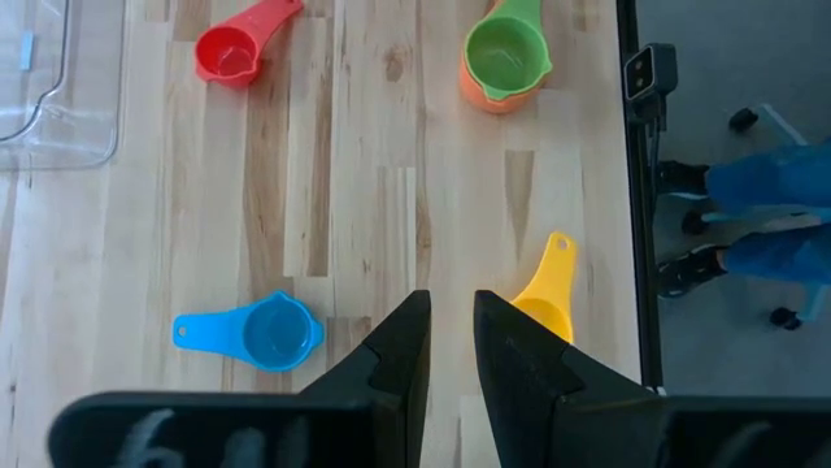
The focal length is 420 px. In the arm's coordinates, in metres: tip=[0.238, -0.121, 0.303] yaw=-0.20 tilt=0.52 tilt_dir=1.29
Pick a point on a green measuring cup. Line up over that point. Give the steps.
Green measuring cup: pixel (507, 47)
Where the gripper would land: (417, 310)
Offset right in the image ≈ 0.094 m
Offset up in the image ≈ 0.267 m
Image right, in the arm's axes = (cos(yaw), sin(yaw)) = (cos(-0.20), sin(-0.20)) = (0.980, -0.199)
Image up, in the arm's axes = (-sin(yaw), cos(yaw)) = (0.199, 0.980)
Move = offset right · image right + offset up · image up = 0.094 · (0.980, -0.199) + 0.267 · (0.199, 0.980) = (0.145, 0.243) m
New position = tip + move = (0.238, -0.121) + (0.145, 0.243) = (0.383, 0.122) m
Length of the move = √(0.145² + 0.243²) = 0.283 m
Lined up to begin with (within 0.02 m)? 0.283 ≥ 0.02, so no
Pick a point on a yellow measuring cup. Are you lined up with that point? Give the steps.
Yellow measuring cup: pixel (543, 299)
Where the gripper would land: (417, 310)
Offset right in the image ≈ 0.115 m
Offset up in the image ≈ 0.009 m
Image right, in the arm's axes = (cos(yaw), sin(yaw)) = (cos(-0.20), sin(-0.20)) = (0.980, -0.199)
Image up, in the arm's axes = (-sin(yaw), cos(yaw)) = (0.199, 0.980)
Move = offset right · image right + offset up · image up = 0.115 · (0.980, -0.199) + 0.009 · (0.199, 0.980) = (0.114, -0.014) m
New position = tip + move = (0.238, -0.121) + (0.114, -0.014) = (0.352, -0.135) m
Length of the move = √(0.114² + (-0.014)²) = 0.115 m
Lined up (within 0.02 m)? 0.115 ≥ 0.02, so no
